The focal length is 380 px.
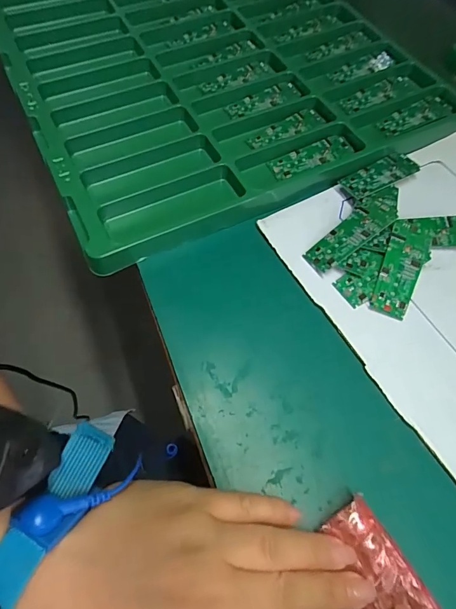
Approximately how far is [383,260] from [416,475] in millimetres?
143

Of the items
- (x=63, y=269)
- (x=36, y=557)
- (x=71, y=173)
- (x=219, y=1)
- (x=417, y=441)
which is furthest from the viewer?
(x=63, y=269)

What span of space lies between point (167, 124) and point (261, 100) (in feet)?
0.303

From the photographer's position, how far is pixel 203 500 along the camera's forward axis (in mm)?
189

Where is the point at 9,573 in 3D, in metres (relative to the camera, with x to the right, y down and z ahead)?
(-0.092, 0.113, 0.162)

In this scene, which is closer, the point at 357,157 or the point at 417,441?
the point at 417,441

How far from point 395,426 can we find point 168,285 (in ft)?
0.604

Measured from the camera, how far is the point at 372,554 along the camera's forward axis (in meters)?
0.191

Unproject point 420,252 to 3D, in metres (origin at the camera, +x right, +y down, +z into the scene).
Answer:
(0.140, -0.038, 0.280)

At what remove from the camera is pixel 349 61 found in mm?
395

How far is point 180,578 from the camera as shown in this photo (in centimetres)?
16.2

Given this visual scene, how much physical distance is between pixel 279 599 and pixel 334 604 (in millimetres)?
30

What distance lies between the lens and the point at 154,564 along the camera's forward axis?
0.164 m

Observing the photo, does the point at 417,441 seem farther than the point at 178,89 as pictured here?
No

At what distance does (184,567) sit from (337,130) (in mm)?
339

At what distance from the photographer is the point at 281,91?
37.1 centimetres

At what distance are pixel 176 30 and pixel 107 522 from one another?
0.460 meters

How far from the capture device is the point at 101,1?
42.7 cm

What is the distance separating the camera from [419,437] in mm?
234

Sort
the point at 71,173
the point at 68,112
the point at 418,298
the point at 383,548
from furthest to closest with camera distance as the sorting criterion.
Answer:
the point at 68,112, the point at 71,173, the point at 418,298, the point at 383,548

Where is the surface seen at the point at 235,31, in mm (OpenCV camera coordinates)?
(8, -288, 406)

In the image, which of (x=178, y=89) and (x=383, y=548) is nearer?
(x=383, y=548)

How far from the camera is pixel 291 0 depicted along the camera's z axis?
1.477ft
